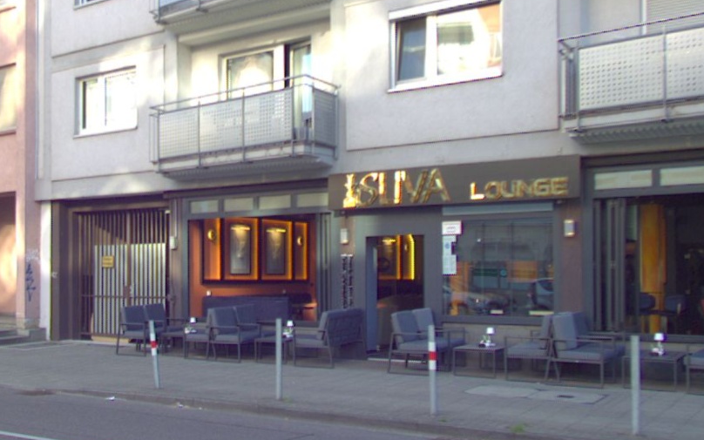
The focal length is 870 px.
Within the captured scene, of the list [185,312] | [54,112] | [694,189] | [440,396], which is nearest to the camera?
[440,396]

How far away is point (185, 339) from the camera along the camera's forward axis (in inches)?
602

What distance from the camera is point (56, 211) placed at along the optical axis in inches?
741

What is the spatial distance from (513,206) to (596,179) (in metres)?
1.21

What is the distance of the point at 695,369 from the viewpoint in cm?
1307

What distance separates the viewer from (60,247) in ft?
61.9

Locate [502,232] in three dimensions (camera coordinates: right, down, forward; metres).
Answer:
(2.24, 0.20, 14.39)

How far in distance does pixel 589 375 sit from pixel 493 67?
185 inches

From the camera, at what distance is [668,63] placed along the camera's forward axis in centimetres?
1295

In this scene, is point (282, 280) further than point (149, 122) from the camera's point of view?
Yes

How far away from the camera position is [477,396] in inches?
445

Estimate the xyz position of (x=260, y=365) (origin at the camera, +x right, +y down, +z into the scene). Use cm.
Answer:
(-152, 238, 1458)

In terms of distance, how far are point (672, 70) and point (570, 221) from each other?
2.36 m

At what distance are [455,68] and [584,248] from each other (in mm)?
3522

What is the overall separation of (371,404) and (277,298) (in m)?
9.56

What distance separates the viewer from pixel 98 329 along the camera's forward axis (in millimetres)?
18749

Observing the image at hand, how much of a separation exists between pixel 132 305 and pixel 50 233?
8.62 ft

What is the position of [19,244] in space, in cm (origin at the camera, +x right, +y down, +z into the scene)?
(-858, 60, 2145)

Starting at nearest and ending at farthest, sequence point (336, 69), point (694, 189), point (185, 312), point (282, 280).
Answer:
point (694, 189)
point (336, 69)
point (185, 312)
point (282, 280)

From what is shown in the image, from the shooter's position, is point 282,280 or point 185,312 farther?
point 282,280

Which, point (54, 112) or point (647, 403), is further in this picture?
point (54, 112)

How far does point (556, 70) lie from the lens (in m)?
13.8

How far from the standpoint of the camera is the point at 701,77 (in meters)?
12.1
